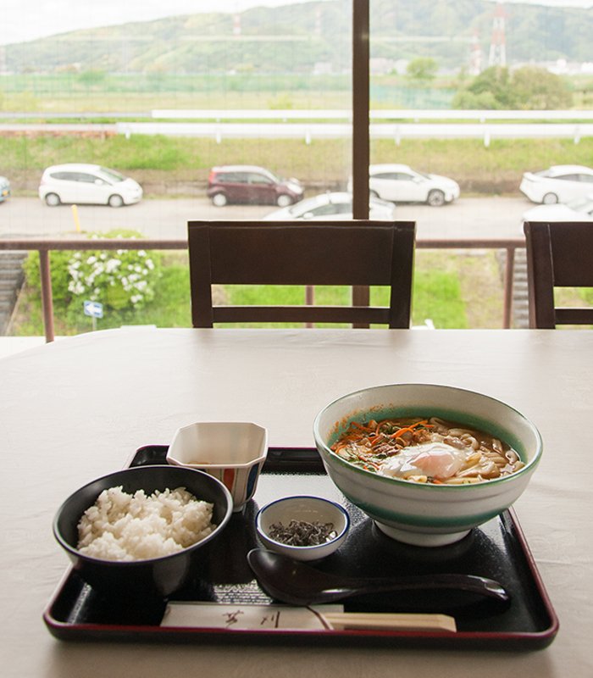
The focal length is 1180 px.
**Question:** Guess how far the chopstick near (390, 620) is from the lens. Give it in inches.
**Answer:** 32.7 inches

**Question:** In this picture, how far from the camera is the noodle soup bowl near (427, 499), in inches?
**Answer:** 33.9 inches

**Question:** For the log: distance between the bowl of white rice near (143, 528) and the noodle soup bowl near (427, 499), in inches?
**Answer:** 8.2 inches

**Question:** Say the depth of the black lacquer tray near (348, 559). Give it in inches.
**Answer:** 35.9 inches

